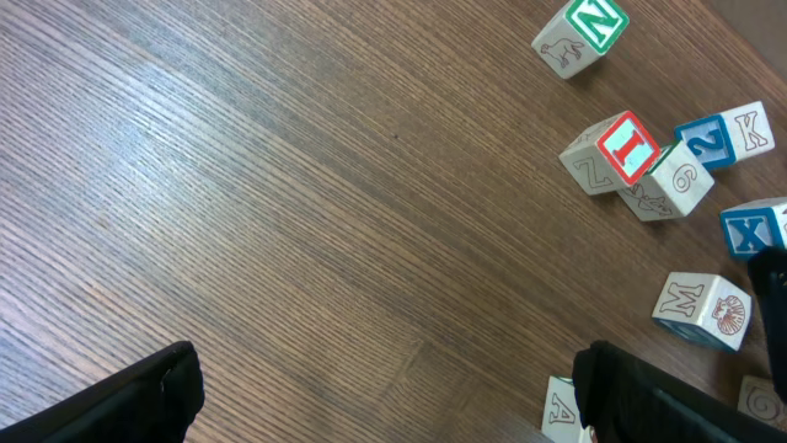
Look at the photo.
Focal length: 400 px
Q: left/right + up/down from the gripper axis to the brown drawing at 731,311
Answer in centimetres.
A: Move the gripper 17.8 centimeters to the right and 6.1 centimeters down.
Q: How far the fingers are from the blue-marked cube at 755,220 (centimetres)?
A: It's 22.6 centimeters.
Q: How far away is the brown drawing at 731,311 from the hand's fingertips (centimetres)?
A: 21.1 centimeters, roughly.
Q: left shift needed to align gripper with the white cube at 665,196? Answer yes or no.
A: No
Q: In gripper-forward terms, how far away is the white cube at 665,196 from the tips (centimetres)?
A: 12.2 centimeters ahead.
